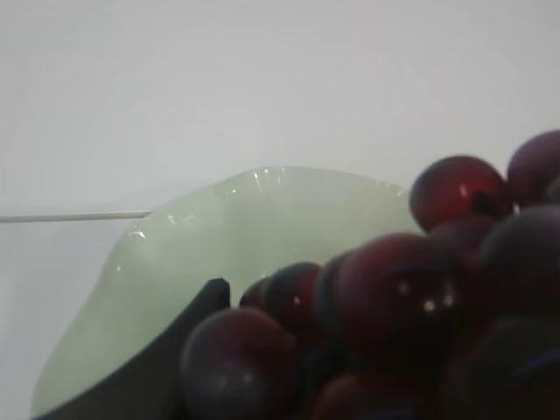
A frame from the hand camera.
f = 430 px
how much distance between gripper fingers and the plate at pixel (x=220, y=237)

About 108 mm.

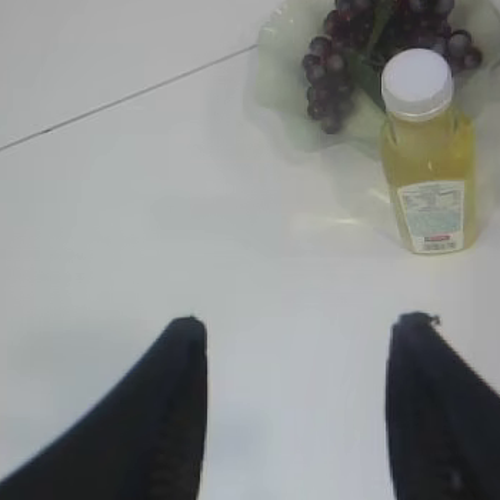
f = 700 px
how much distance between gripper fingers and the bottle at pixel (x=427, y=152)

About 334 mm.

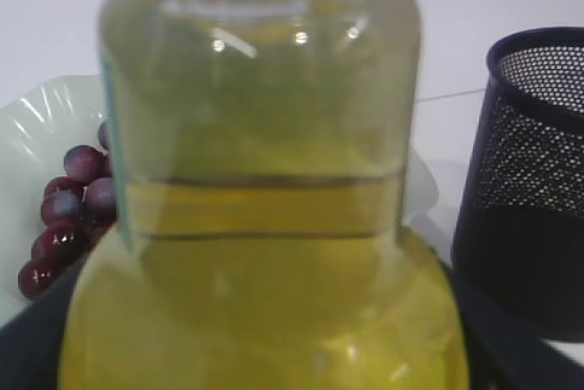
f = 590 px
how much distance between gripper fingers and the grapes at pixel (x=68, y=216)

About 168 mm.

